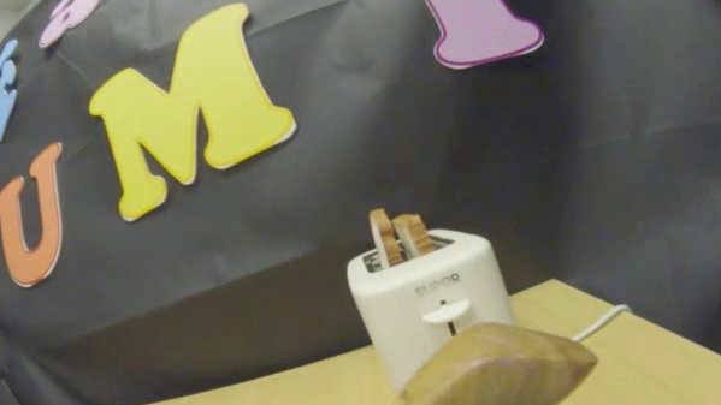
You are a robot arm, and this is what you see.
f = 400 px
Operator: Could you check if the surface at (x=403, y=63) is closer to the camera than 8.8 inches?
Robot: no
Operator: Estimate the camera's range to the surface at (x=250, y=28).
Robot: 21.6 inches
Operator: I need the actual distance from the surface at (x=335, y=206) to the surface at (x=347, y=315), not the on-screen one.
Robot: 7.2 inches
Operator: Of the surface at (x=347, y=315) and the surface at (x=477, y=305), which has the smaller depth?
Robot: the surface at (x=477, y=305)
